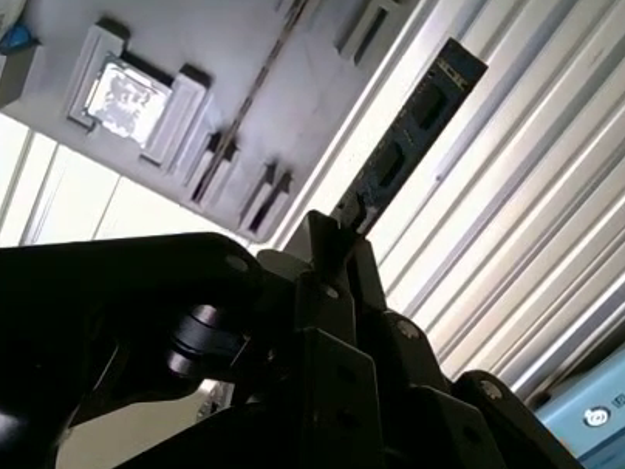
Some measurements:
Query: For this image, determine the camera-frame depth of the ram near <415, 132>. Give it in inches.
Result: Somewhere near 5.4 in.
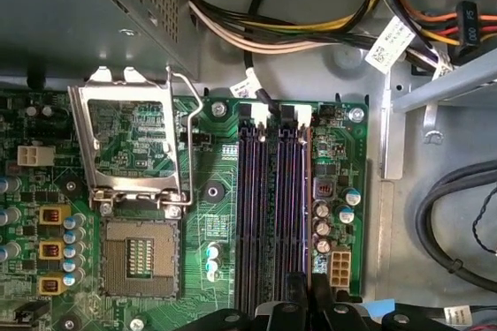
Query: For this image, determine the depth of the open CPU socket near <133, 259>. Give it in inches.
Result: Somewhere near 7.3 in.
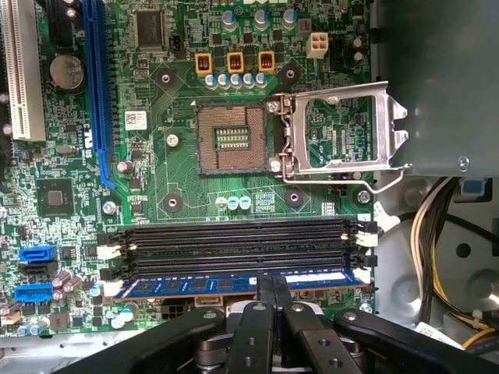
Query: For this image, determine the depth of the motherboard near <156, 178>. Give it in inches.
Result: Somewhere near 7.4 in.
